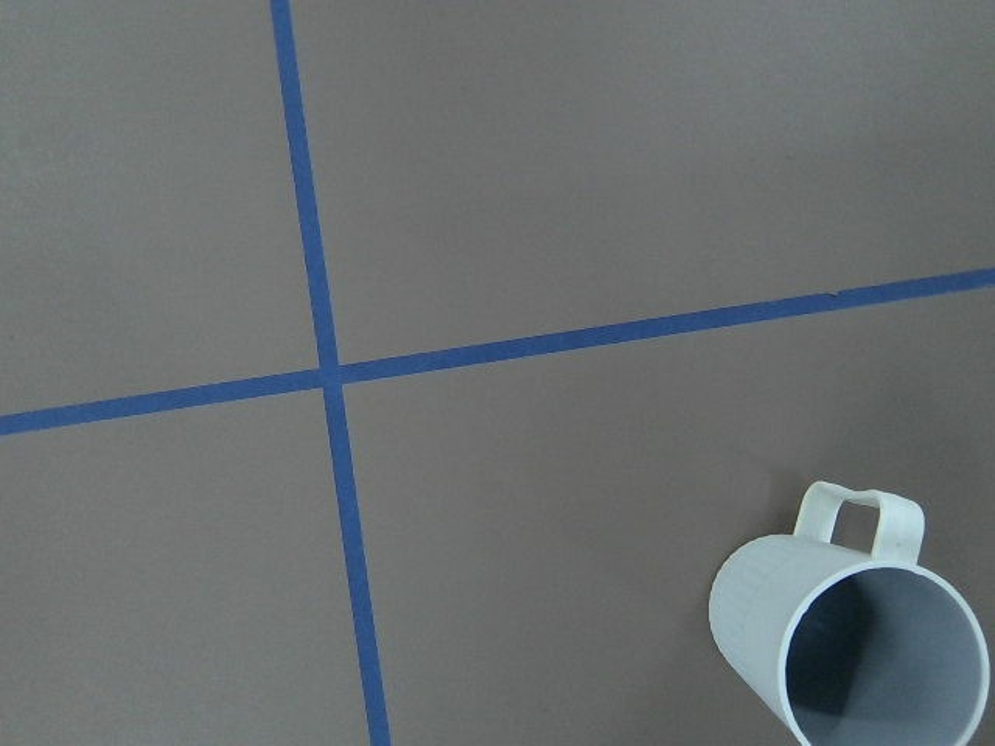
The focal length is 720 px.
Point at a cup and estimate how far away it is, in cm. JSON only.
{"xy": [862, 648], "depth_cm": 34.5}
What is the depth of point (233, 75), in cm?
38.0
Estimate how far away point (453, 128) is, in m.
0.381
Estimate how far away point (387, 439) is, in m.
0.369
